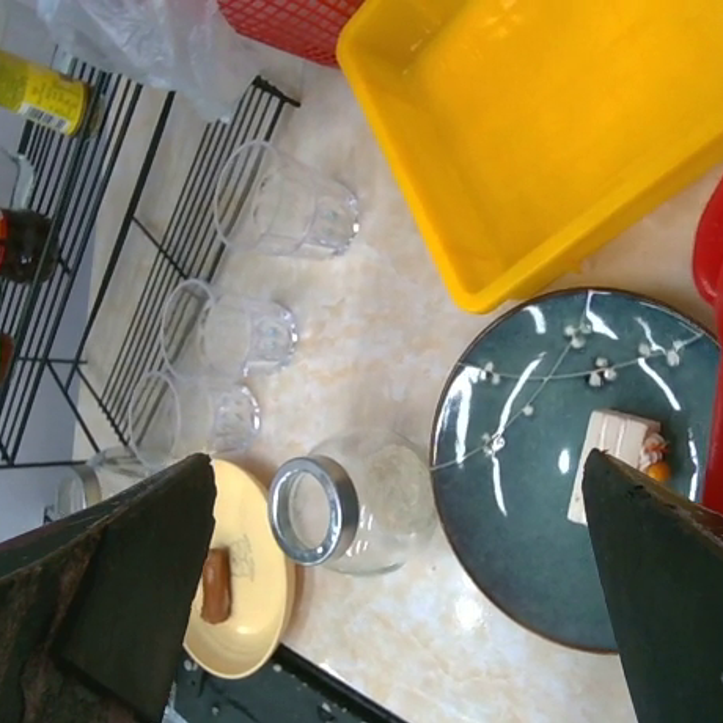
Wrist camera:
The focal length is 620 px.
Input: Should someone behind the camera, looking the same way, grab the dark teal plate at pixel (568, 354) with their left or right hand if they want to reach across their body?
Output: left
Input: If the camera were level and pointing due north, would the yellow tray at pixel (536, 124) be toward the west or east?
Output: east
